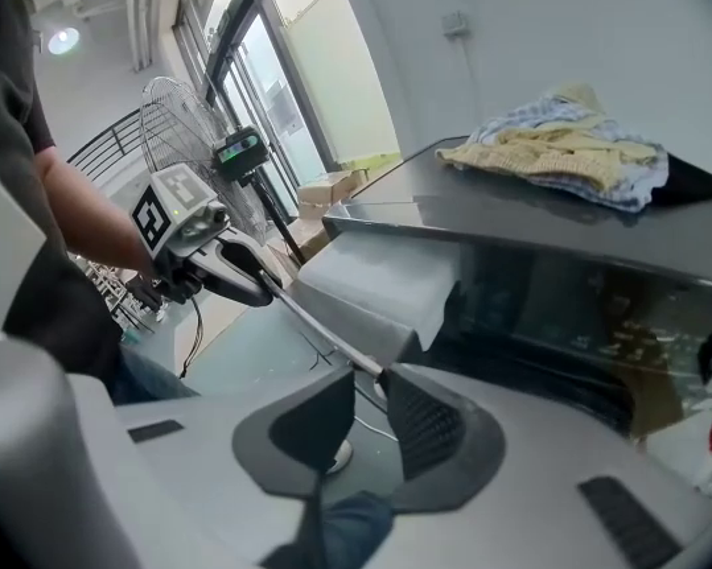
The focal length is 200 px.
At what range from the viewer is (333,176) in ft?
4.526

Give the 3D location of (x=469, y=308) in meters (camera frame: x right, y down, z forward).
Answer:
(0.109, 0.024, 0.174)

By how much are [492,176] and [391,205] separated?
129 millimetres

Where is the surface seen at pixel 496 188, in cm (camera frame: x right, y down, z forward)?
(14.5, -9.8, 16.3)

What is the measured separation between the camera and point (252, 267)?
26.4cm

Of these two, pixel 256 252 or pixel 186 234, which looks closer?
pixel 186 234

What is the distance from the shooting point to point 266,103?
1553 mm

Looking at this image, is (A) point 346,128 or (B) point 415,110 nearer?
(B) point 415,110

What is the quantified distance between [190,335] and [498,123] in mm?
2993

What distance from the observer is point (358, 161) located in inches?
58.95

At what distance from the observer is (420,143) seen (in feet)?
2.439

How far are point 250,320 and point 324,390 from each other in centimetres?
196.1

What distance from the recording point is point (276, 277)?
0.256m

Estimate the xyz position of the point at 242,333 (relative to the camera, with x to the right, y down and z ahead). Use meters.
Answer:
(-1.016, 0.447, 1.661)

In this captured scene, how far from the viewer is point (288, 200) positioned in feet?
8.711

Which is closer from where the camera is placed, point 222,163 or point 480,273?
point 480,273

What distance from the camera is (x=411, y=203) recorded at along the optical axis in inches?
7.96

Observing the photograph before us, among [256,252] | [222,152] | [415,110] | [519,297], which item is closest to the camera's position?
[519,297]

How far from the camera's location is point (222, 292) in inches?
8.49

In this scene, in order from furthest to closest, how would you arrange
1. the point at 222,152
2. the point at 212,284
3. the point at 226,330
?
the point at 226,330, the point at 222,152, the point at 212,284

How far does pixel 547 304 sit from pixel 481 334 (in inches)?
3.24

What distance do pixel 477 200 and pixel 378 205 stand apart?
11.6cm

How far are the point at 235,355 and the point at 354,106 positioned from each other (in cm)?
213.2
